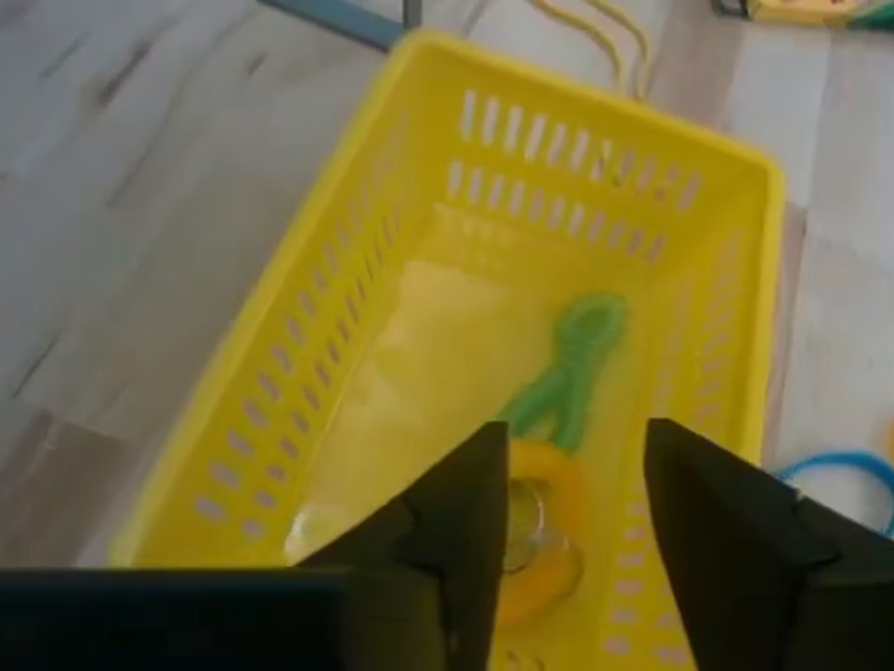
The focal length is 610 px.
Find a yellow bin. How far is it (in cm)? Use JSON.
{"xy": [358, 319], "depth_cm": 17.6}
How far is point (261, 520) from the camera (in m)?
0.146
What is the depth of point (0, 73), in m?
0.201
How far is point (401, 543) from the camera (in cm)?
6.2
